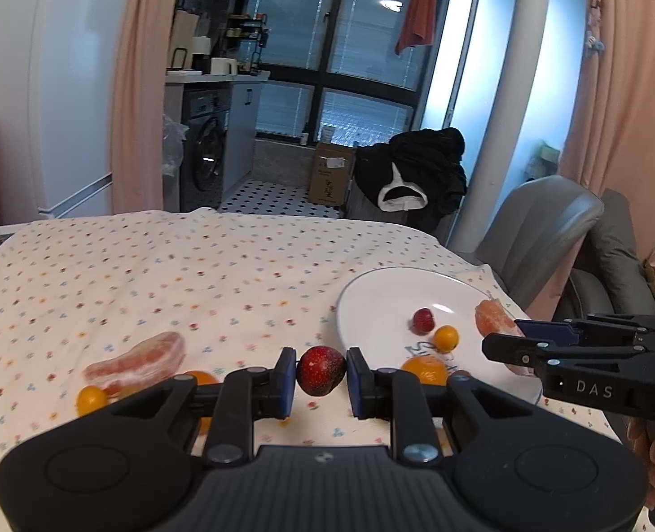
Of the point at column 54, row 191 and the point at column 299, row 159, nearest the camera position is the point at column 54, row 191.
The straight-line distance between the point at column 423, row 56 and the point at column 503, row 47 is 56.2 in.
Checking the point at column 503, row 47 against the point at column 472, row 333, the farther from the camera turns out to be the point at column 503, row 47.
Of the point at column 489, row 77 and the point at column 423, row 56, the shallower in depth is the point at column 489, row 77.
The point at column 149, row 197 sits 44.2 in from the camera.
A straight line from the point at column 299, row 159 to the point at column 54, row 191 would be 83.8 in long.
